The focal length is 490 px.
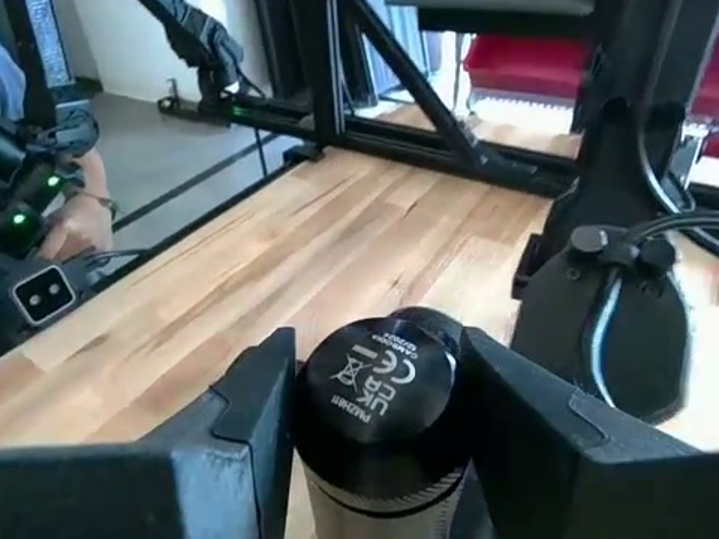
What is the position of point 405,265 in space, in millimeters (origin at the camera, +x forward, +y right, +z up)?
(483, 45, 4)

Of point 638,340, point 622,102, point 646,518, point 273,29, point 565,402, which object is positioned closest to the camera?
point 646,518

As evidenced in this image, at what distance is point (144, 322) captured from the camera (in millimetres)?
420

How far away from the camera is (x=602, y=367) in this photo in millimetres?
184

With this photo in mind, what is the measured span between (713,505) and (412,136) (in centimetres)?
66.3

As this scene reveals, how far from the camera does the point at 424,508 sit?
0.09 metres

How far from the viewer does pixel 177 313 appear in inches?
16.88

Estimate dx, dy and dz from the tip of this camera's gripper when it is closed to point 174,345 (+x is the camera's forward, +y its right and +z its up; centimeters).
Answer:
(28.7, -16.1, -4.5)

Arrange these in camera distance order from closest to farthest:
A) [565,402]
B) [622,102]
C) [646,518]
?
[646,518] < [565,402] < [622,102]

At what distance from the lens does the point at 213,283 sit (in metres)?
0.47

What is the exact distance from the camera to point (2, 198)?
395 millimetres

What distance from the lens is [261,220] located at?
0.56m

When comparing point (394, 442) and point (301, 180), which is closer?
point (394, 442)

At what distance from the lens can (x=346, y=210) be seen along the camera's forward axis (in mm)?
571

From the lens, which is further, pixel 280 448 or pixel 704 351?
pixel 704 351

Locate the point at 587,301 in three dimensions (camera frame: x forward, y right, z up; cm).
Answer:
(19.4, 9.0, -1.3)

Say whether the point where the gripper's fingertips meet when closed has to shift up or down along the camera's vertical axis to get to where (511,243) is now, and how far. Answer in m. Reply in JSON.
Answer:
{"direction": "up", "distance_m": 0.046}

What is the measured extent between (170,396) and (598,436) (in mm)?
347

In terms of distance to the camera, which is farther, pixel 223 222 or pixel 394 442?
pixel 223 222

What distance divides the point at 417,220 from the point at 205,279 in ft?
0.79

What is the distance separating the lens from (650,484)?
4.4 cm

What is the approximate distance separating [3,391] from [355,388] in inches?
15.39

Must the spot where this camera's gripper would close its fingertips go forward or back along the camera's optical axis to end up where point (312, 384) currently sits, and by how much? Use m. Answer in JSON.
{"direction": "back", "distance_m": 0.025}

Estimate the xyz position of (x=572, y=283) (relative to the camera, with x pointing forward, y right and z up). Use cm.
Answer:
(19.9, 8.6, -0.6)

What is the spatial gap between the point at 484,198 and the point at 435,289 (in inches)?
7.55

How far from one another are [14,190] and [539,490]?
0.47 metres

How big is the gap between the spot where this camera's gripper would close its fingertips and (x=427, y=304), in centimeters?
33.1
